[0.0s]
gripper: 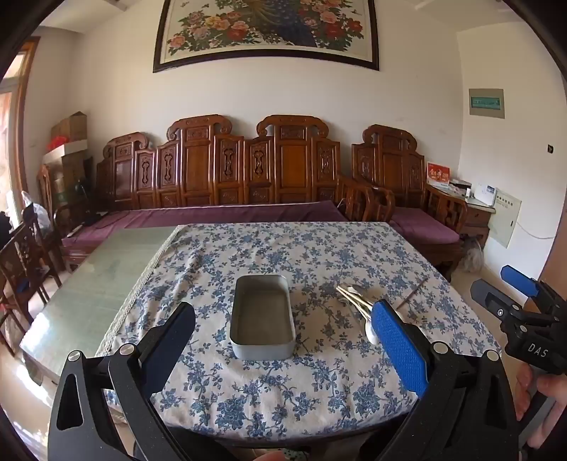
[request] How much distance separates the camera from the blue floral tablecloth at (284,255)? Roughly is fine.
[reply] 707mm
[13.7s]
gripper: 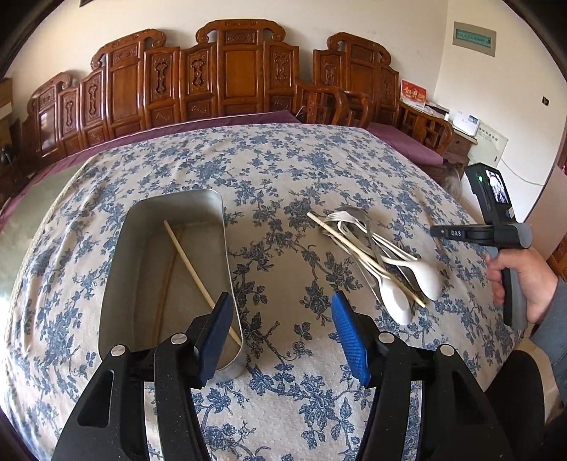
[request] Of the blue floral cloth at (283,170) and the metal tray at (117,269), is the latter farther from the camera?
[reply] Nope
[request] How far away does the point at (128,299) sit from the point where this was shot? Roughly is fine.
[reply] 179mm
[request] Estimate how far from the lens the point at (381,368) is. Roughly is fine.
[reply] 61mm
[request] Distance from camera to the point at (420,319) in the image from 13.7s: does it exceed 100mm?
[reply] Yep
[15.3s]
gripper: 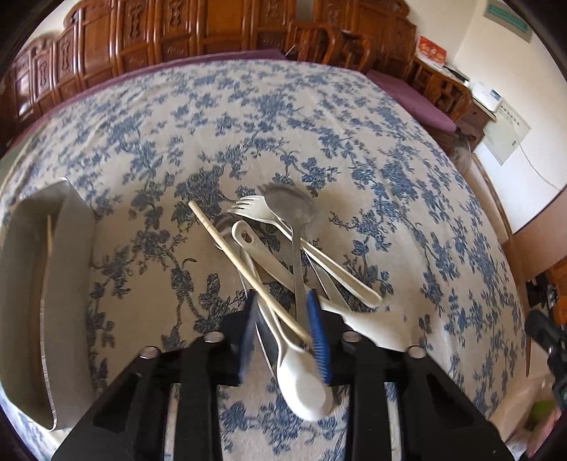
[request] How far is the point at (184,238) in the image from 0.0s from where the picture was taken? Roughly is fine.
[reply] 790mm
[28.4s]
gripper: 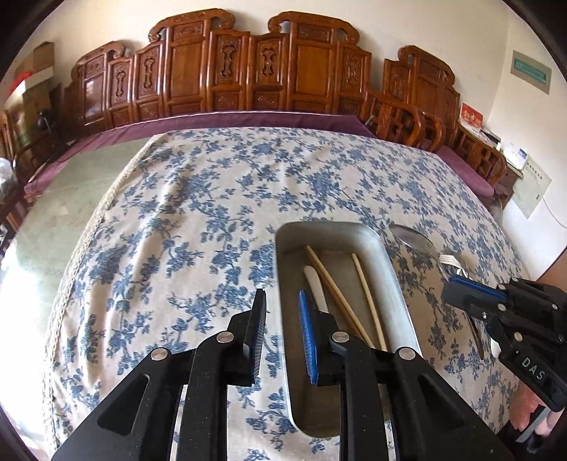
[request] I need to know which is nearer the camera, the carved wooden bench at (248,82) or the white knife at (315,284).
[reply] The white knife
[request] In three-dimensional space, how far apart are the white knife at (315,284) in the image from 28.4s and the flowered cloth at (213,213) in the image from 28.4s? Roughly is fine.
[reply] 182mm
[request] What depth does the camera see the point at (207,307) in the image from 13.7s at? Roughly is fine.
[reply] 202mm
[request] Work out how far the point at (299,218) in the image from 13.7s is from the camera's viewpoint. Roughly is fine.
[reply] 306mm
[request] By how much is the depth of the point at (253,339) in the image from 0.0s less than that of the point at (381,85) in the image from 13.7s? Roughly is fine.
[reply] 724mm
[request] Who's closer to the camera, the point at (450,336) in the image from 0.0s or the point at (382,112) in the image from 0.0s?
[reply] The point at (450,336) in the image from 0.0s
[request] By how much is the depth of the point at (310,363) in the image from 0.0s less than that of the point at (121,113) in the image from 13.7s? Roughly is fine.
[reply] 478mm
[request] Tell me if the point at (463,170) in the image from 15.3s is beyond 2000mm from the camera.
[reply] Nope
